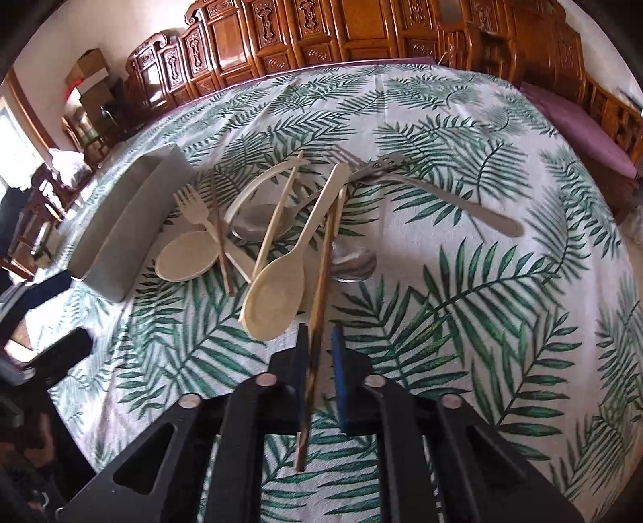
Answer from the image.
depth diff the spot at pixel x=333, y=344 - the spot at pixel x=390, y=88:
-8.1 in.
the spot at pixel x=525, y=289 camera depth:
4.9 in.
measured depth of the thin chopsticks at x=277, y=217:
7.3 in.
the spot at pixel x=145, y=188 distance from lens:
8.3 in.
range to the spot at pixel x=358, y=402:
2.8 in.
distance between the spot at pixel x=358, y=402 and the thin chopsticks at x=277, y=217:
5.9 in.
